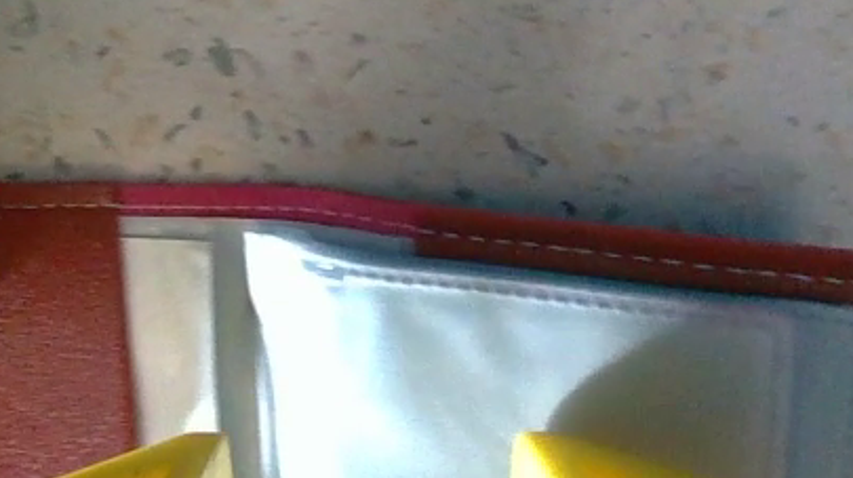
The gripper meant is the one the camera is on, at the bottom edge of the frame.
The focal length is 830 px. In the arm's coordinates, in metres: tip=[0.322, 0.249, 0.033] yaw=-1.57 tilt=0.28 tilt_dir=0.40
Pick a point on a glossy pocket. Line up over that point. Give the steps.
Glossy pocket: at (525, 359)
Where the gripper would land: (385, 399)
Offset right in the picture ≈ 0.018 m
Offset up in the picture ≈ 0.006 m
Picture right, in the arm's axes = (cos(yaw), sin(yaw)) = (cos(-1.57), sin(-1.57)) = (0.001, -1.000)
Picture up, in the arm's axes = (-sin(yaw), cos(yaw)) = (1.000, 0.001)
Move = offset right · picture right + offset up · picture up = 0.018 · (0.001, -1.000) + 0.006 · (1.000, 0.001) = (0.006, -0.018) m
Target = tip + move = (0.322, 0.249) + (0.006, -0.018) = (0.328, 0.231) m
Distance to move = √(0.006² + (-0.018)²) = 0.019 m
Lined up to begin with (within 0.02 m)? 0.019 < 0.02, so yes
